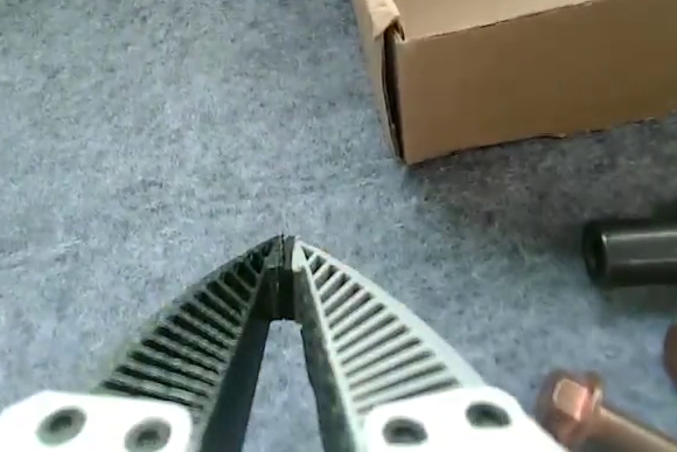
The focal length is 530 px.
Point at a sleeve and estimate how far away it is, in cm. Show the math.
Pixel: (639, 252)
Opposite edges: (632, 219), (635, 285)
Apparent size = √((635 − 632)² + (285 − 219)²) = 66 px
Real size ≈ 1.6 cm
Depth = focal length × real size ÷ apparent size = 530 × 1.6 ÷ 66 = 12.8 cm
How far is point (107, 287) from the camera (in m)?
0.17
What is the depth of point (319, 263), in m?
0.12
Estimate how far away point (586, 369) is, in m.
0.13
